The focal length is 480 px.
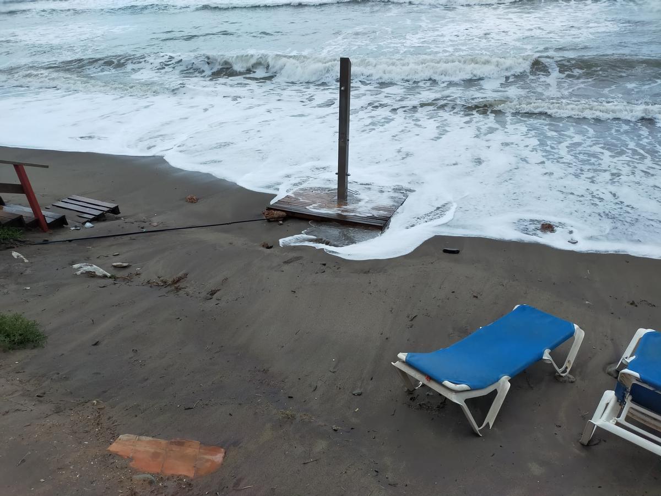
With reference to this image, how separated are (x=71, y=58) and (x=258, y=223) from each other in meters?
17.1

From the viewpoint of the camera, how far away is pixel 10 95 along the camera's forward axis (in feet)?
47.1

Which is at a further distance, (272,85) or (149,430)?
(272,85)

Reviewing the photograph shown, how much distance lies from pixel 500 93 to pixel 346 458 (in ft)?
40.9

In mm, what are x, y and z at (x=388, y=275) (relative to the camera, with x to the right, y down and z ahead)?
(624, 295, 5207)

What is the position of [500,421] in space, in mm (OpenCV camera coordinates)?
(1191, 1210, 3357)

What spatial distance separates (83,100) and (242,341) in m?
12.4

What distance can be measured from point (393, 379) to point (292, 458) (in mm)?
1109

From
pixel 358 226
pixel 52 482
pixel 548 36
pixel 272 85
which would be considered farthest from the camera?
pixel 548 36

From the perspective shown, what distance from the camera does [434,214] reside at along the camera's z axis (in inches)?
265

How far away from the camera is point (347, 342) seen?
4168 millimetres

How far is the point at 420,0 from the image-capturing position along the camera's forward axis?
86.2 ft

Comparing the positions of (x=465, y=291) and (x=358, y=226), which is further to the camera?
(x=358, y=226)

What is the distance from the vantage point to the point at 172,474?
2.66 meters

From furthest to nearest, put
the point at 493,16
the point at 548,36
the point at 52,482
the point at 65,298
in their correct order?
the point at 493,16 → the point at 548,36 → the point at 65,298 → the point at 52,482

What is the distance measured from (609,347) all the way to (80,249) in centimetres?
565

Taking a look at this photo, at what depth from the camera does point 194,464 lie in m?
2.78

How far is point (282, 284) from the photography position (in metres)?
4.99

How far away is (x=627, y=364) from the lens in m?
3.38

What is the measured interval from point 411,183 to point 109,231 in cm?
453

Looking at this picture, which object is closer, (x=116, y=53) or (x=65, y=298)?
(x=65, y=298)

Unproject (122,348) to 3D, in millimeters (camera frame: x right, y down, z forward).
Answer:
(-1681, 810, 3875)

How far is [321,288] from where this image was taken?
493cm
